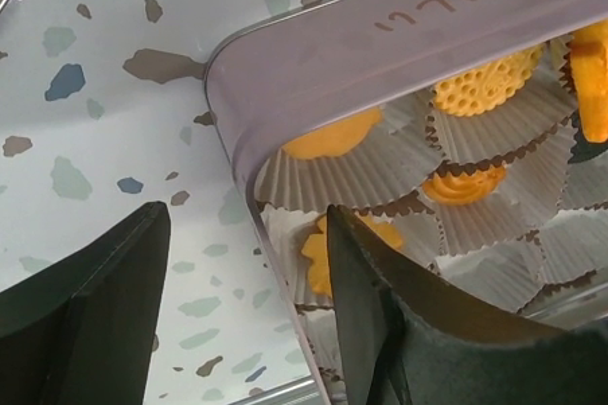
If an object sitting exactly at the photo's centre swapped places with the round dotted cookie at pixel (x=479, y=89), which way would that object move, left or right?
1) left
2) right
2
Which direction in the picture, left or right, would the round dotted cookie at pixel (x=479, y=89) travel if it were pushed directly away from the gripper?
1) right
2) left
1
